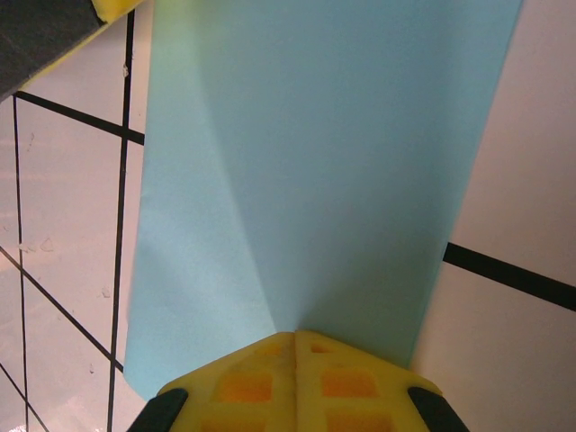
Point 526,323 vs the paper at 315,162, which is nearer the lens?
Should be point 526,323.
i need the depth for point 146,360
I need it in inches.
Looks like 5.5 in.
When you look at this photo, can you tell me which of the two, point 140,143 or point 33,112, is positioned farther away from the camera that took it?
Point 33,112 is farther.
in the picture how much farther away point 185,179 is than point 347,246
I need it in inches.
About 1.1 in further away.
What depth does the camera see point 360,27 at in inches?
Approximately 2.8 in.
